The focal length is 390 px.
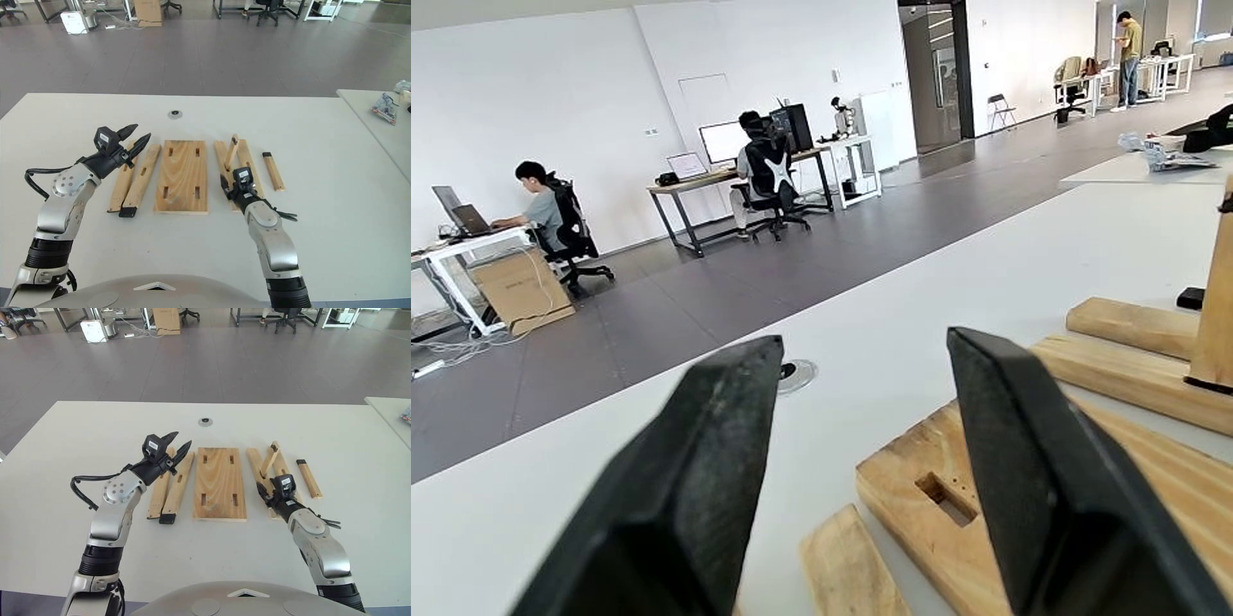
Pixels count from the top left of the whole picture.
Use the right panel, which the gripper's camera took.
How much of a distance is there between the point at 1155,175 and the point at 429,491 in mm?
1065

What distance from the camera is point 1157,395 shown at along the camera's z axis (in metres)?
0.23

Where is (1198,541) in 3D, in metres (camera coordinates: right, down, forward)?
(0.144, 0.086, 0.154)

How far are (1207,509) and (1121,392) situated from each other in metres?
0.09

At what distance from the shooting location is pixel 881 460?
0.725ft

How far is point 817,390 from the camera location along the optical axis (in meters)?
0.34

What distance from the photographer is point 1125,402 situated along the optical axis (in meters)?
0.25

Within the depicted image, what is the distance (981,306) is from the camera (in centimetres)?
40.6

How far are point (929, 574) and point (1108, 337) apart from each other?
9.25 inches

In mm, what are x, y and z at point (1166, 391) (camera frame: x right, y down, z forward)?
(189, 38, 227)

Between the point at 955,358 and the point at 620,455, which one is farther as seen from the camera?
the point at 955,358

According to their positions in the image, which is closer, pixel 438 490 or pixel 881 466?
pixel 881 466

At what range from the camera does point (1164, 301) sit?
1.153ft

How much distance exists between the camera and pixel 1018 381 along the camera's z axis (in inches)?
2.59

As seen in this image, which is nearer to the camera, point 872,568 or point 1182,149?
point 872,568

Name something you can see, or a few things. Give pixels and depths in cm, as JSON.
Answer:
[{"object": "seat board", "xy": [1172, 485], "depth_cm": 17.7}]

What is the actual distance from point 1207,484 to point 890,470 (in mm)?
144

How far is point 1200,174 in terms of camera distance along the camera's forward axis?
0.65 meters
